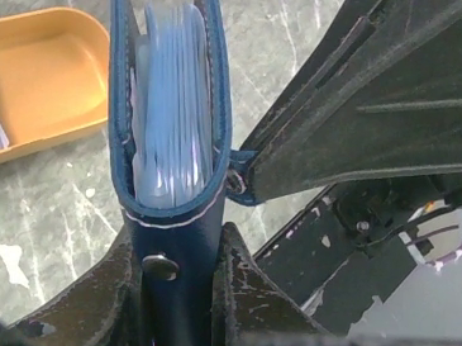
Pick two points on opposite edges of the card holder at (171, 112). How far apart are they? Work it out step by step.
Physical size ≈ 1.7 cm
Edges: (118, 195), (224, 195)
Size in the image = 224 − 118 = 106 px
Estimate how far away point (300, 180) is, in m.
0.152
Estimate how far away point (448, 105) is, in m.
0.144
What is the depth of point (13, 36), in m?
0.447
